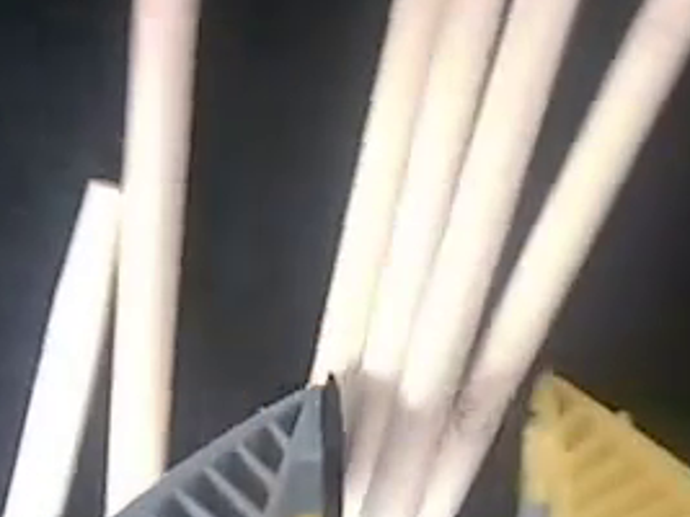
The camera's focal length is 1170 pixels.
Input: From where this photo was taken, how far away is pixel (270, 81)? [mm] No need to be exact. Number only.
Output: 123
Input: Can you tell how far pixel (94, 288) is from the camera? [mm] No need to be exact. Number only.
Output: 132
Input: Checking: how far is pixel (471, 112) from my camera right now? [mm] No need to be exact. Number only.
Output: 119
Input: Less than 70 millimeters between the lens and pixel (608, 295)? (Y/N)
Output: N
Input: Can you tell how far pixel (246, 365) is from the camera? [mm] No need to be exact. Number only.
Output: 131
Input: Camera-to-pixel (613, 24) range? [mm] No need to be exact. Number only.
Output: 114
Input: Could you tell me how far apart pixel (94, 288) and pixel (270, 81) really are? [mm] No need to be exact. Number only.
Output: 31
